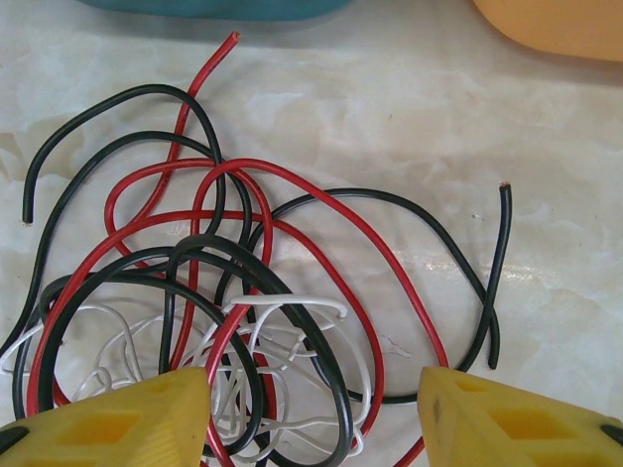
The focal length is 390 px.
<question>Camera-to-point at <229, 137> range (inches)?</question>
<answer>roughly 6.1 inches</answer>
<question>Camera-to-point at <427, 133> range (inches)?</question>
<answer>roughly 5.8 inches</answer>
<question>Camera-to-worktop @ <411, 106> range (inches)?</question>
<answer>roughly 5.8 inches</answer>
